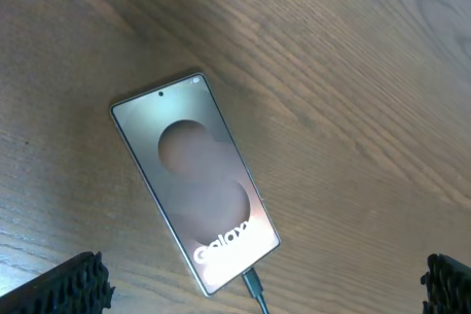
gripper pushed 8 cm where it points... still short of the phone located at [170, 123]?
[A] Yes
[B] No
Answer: A
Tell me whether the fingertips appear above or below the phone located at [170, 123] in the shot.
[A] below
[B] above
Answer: A
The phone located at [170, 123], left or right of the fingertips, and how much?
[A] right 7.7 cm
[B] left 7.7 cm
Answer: B
